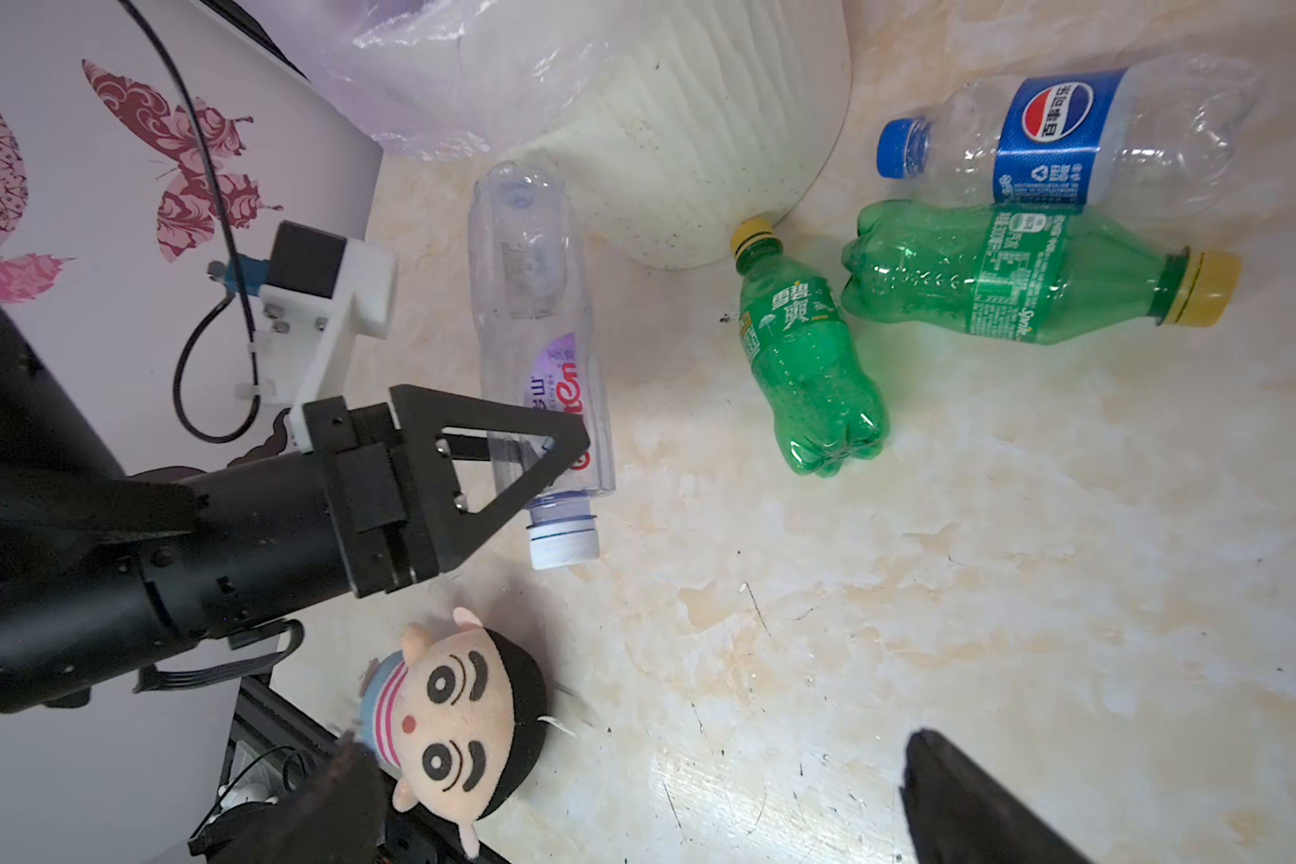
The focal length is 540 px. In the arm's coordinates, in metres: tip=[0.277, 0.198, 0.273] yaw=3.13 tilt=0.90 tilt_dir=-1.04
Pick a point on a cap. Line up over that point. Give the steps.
Cap: at (1215, 268)
Spot straight below the gripper: (885, 658)
Error right in the picture ~ 0.154 m
Error up in the picture ~ 0.154 m
Picture right, in the arm's axes = (cos(yaw), sin(yaw)) = (cos(3.13), sin(3.13)) = (-1.000, 0.012)
Picture up, in the arm's axes = (-sin(yaw), cos(yaw)) = (-0.012, -1.000)
Move = error right * picture right + error up * picture up = 0.154 * (-1.000, 0.012) + 0.154 * (-0.012, -1.000) = (-0.156, -0.152) m
Goal = tip + move = (0.277, 0.198) + (-0.156, -0.152) = (0.121, 0.046) m
Distance to move = sqrt((-0.156)**2 + (-0.152)**2) = 0.218 m
Lined up already (within 0.02 m)? 0.218 >= 0.02, so no
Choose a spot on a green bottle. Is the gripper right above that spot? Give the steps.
Green bottle: at (1039, 275)
Spot straight below the gripper: (885, 658)
Error right in the picture ~ 0.095 m
Error up in the picture ~ 0.163 m
Picture right, in the arm's axes = (cos(yaw), sin(yaw)) = (cos(3.13), sin(3.13)) = (-1.000, 0.012)
Picture up, in the arm's axes = (-sin(yaw), cos(yaw)) = (-0.012, -1.000)
Move = error right * picture right + error up * picture up = 0.095 * (-1.000, 0.012) + 0.163 * (-0.012, -1.000) = (-0.097, -0.162) m
Goal = tip + move = (0.277, 0.198) + (-0.097, -0.162) = (0.180, 0.036) m
Distance to move = sqrt((-0.097)**2 + (-0.162)**2) = 0.189 m
Lined up (within 0.02 m)? 0.189 >= 0.02, so no
